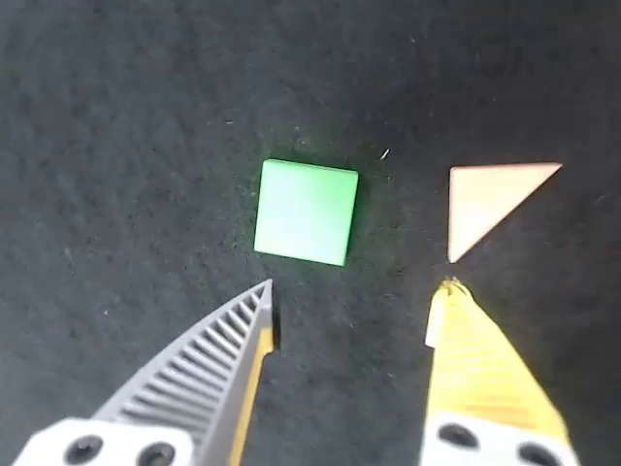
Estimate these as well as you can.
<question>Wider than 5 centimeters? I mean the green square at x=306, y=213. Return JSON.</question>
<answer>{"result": false}</answer>
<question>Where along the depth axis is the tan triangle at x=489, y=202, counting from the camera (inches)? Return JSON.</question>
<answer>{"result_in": 6.2}</answer>
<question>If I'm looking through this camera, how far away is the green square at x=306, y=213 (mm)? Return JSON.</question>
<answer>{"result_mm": 164}</answer>
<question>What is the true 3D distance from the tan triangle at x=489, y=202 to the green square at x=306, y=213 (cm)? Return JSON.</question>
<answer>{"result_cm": 6.6}</answer>
